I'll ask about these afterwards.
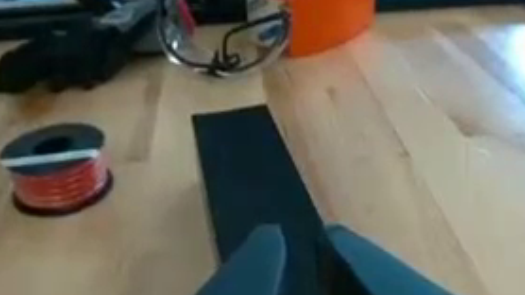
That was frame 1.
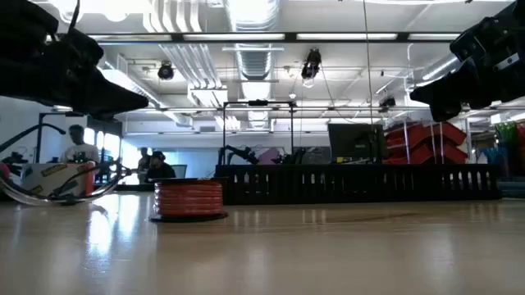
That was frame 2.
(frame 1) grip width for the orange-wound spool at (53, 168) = 2.3 inches.
